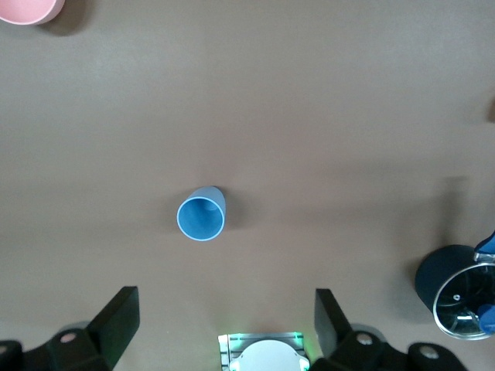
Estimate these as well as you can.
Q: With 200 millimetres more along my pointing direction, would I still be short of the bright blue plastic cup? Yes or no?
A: Yes
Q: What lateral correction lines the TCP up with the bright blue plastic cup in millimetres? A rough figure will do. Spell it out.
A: Seventy-six millimetres left
